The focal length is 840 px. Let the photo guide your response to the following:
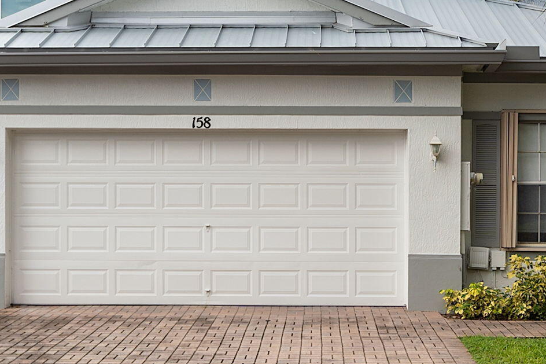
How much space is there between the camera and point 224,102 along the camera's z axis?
10979 millimetres

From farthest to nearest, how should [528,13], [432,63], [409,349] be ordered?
[528,13]
[432,63]
[409,349]

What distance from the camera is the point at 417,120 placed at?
1073 cm

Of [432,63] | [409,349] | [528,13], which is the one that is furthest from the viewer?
[528,13]

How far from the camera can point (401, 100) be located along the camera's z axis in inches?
424

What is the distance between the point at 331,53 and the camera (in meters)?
10.4

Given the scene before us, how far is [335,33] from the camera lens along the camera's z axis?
11.2m

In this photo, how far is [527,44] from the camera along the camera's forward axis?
1211 cm

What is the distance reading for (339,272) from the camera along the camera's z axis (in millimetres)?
11070

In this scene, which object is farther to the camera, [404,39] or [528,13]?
[528,13]

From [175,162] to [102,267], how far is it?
1.67m

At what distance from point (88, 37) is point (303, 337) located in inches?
195

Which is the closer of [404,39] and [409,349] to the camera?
[409,349]

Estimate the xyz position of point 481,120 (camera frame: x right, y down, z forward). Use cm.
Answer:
(289, -85, 1139)

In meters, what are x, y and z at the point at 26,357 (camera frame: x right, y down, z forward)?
(-2.42, 1.73, 8.60)

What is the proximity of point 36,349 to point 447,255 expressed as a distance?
505 cm

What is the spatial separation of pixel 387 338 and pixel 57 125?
5.12m

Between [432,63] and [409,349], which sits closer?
[409,349]

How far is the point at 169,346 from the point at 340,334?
1894mm

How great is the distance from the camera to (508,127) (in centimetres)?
1129

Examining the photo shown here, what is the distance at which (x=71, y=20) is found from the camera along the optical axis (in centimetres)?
1166

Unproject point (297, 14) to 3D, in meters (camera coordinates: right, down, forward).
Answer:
(0.34, -2.33, 11.62)

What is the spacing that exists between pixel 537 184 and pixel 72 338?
6.40 meters
